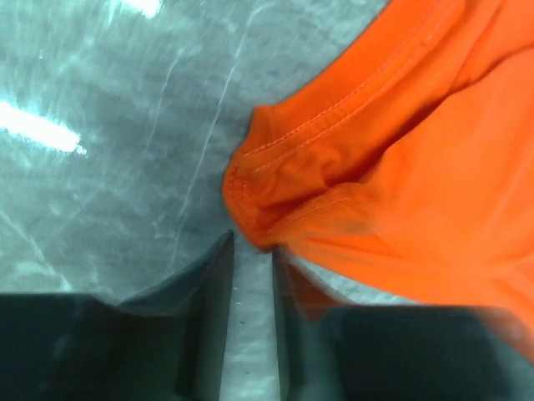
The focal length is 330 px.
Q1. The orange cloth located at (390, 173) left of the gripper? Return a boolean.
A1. False

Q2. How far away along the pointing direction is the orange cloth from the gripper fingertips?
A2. 33 mm

